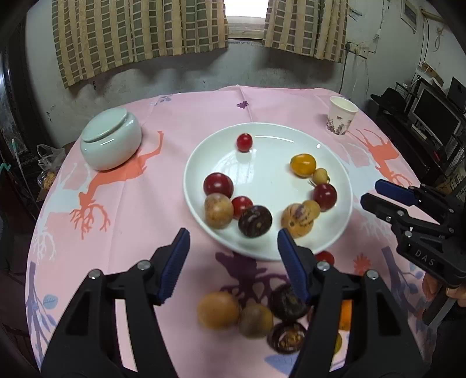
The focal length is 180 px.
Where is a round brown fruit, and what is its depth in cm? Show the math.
Pixel: (217, 205)
Edges: (219, 193), (219, 228)
Apparent size = 228 - 193 = 35 px
Real size ~ 4.0 cm
Depth = focal length * real size / apparent size = 180 * 4.0 / 35 = 20.6 cm
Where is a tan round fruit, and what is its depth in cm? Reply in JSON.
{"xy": [219, 309], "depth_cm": 14.5}
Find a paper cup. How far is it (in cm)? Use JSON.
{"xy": [342, 112], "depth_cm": 31.0}
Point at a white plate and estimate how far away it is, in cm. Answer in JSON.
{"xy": [261, 175], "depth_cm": 28.5}
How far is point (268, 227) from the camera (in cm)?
20.9
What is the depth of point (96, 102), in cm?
74.2
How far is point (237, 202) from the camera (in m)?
0.22
